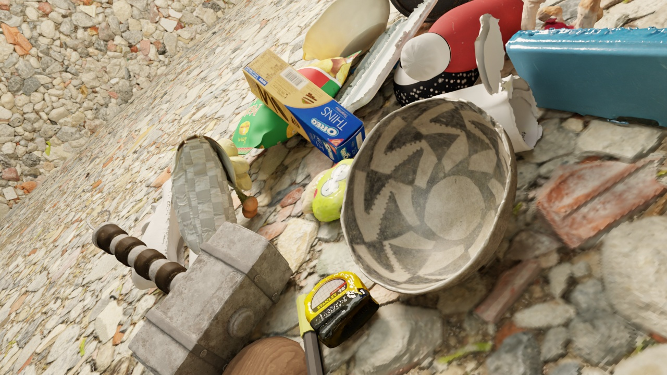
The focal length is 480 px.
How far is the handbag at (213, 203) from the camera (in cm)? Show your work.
Opposite edges: (197, 135), (197, 253)
Real span across the line of sight: about 17.5 cm
Span in pixels = 253 - 135 = 118 px
Distance = focal length * real span / span in pixels = 480 * 17.5 / 118 = 71.2 cm
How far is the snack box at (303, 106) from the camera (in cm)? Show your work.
Opposite edges: (250, 62), (358, 150)
Real span across the line of sight: about 20.3 cm
Span in pixels = sqrt((358 - 250)^2 + (150 - 62)^2) = 139 px
Distance = focal length * real span / span in pixels = 480 * 20.3 / 139 = 70.1 cm
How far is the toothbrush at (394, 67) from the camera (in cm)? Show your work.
Opposite edges: (349, 71), (399, 64)
Real span across the line of sight: about 8.6 cm
Span in pixels = sqrt((399 - 349)^2 + (71 - 64)^2) = 50 px
Distance = focal length * real span / span in pixels = 480 * 8.6 / 50 = 82.6 cm
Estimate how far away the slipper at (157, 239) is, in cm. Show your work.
Opposite edges: (170, 178), (136, 288)
Real span across the line of sight: about 19.1 cm
Span in pixels = sqrt((170 - 136)^2 + (288 - 178)^2) = 115 px
Distance = focal length * real span / span in pixels = 480 * 19.1 / 115 = 79.7 cm
